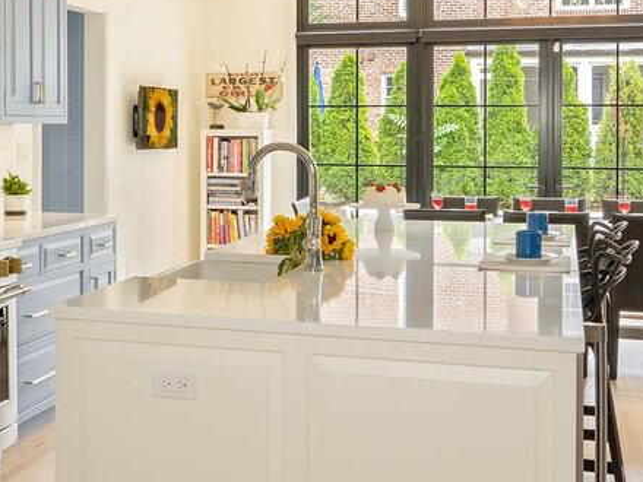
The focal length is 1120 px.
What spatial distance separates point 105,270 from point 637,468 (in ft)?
8.24

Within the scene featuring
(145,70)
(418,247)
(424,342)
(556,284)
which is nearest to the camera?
(424,342)

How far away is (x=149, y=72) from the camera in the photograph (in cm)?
800

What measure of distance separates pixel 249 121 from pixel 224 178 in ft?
1.63

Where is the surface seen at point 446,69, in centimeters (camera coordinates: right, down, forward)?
(93, -129, 859)

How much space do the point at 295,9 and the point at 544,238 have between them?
476cm

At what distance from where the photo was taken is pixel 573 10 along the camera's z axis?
27.3 ft

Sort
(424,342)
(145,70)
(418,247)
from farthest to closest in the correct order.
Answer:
1. (145,70)
2. (418,247)
3. (424,342)

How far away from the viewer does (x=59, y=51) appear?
540 centimetres

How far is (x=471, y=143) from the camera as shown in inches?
338

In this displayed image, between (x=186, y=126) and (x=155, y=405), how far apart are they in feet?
21.0

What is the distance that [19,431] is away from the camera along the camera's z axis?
4.78 meters

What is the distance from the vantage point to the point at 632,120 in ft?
27.3

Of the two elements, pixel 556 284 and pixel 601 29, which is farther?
pixel 601 29

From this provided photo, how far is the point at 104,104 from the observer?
7222mm

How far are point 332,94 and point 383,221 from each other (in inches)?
172

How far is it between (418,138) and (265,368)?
6.20m

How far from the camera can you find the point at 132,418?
2689 mm

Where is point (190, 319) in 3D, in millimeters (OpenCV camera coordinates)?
(-308, 184, 2624)

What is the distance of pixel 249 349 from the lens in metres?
2.62

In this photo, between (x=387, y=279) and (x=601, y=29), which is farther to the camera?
(x=601, y=29)

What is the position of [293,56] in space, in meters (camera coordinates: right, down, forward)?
(-0.23, -1.46, 8.83)

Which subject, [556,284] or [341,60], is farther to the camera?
[341,60]
